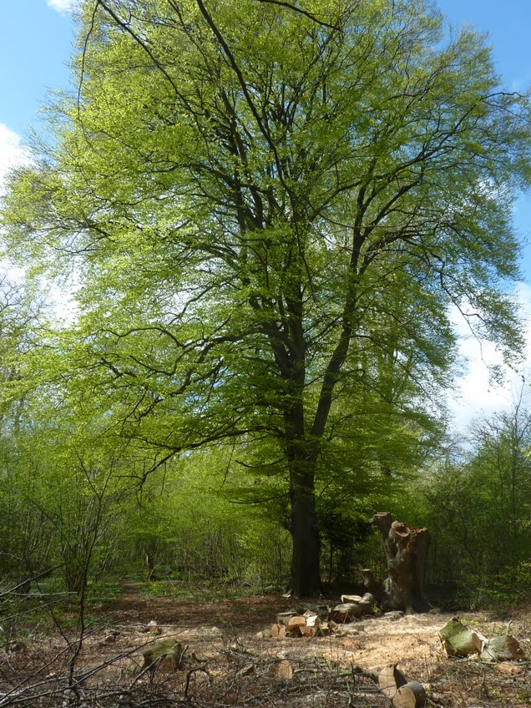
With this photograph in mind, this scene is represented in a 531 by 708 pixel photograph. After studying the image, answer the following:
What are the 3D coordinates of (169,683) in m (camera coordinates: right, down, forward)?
(-0.73, 2.49, 4.76)

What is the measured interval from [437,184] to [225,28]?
17.2ft

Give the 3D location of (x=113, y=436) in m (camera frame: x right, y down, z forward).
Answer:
(-2.54, 1.38, 10.56)

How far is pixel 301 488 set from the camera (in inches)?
466

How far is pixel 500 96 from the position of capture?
44.4 ft

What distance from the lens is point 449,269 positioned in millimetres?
13233

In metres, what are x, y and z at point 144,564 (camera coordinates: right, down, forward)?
(-3.63, 6.36, 18.97)

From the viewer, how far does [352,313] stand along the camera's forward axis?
37.7 ft

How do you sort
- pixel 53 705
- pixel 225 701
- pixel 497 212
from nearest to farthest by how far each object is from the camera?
pixel 53 705, pixel 225 701, pixel 497 212

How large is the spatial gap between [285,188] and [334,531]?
39.3 ft

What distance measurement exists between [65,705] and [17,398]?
830cm

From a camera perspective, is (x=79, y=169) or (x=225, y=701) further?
(x=79, y=169)

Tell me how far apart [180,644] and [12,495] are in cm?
543

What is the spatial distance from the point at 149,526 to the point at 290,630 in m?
8.21

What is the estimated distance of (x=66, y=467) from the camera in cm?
1030

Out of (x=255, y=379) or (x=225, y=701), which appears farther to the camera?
(x=255, y=379)

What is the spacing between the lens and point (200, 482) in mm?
13464

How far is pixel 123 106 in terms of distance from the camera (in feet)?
36.6

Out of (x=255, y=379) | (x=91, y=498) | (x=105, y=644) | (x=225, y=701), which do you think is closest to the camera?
(x=225, y=701)

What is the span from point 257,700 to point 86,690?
199cm

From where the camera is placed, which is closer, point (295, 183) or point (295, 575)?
point (295, 183)

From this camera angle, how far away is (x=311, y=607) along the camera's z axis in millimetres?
10522

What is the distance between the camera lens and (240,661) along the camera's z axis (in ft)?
17.7
